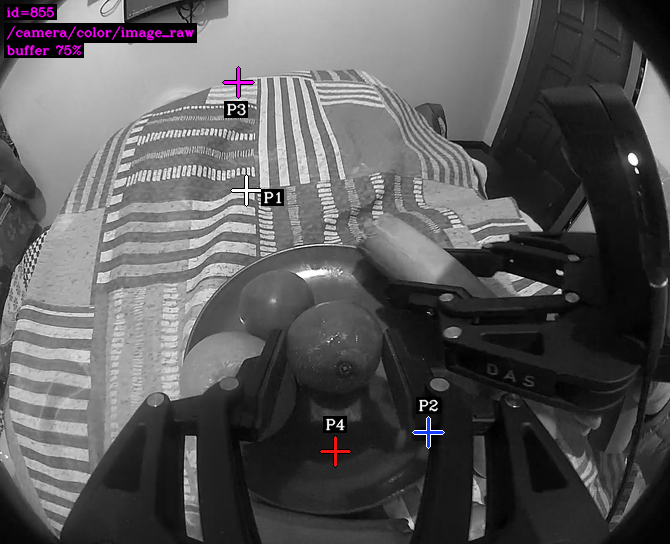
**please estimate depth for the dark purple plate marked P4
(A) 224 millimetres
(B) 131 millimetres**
B

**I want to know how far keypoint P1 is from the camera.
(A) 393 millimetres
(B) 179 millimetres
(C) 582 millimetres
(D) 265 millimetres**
D

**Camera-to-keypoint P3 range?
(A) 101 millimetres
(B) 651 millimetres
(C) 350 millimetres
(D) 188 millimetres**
C

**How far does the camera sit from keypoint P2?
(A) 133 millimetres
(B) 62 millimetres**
B

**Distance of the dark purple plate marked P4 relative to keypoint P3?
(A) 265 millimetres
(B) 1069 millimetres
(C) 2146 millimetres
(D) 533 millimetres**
D

